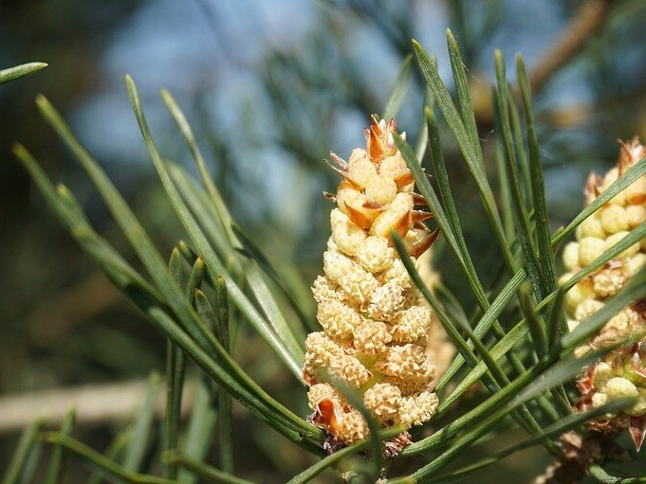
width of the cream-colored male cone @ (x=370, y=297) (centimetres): 1.1
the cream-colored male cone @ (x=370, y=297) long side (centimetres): 2.9
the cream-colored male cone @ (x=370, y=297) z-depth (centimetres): 11.1
